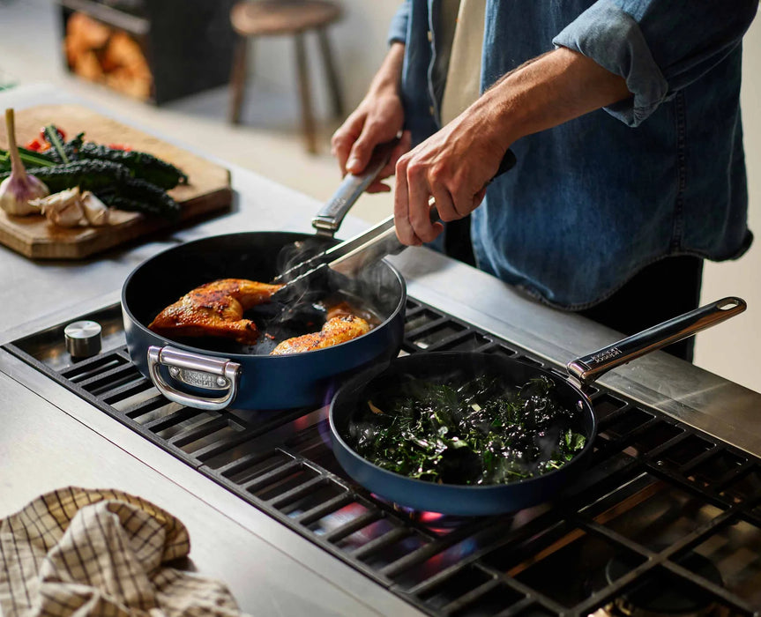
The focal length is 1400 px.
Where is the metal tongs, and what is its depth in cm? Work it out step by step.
Pixel: (357, 250)
Opposite edges: (272, 294), (514, 164)
Size in pixels = √((514 − 272)² + (294 − 164)²) = 275 px
True size ≈ 28.3 cm
Depth = focal length × true size / size in pixels = 1400 × 28.3 / 275 = 144.1 cm
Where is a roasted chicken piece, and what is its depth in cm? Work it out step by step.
Pixel: (215, 310)
Opposite edges: (148, 326), (280, 286)
Size in pixels = √((280 − 148)² + (326 − 286)²) = 138 px
True size ≈ 13.9 cm
Depth = focal length × true size / size in pixels = 1400 × 13.9 / 138 = 141.0 cm
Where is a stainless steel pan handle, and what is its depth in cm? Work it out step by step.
Pixel: (652, 339)
Opposite edges: (570, 373), (744, 301)
Size in pixels = √((744 − 570)² + (373 − 301)²) = 188 px
True size ≈ 17.6 cm
Depth = focal length × true size / size in pixels = 1400 × 17.6 / 188 = 131.1 cm
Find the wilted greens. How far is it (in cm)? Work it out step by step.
Pixel: (466, 431)
Opposite edges: (349, 429), (584, 436)
Size in pixels = √((584 − 349)² + (436 − 429)²) = 235 px
True size ≈ 20.7 cm
Depth = focal length × true size / size in pixels = 1400 × 20.7 / 235 = 123.3 cm
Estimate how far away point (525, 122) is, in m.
1.355
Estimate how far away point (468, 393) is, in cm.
130.0
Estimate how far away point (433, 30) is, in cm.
161.7
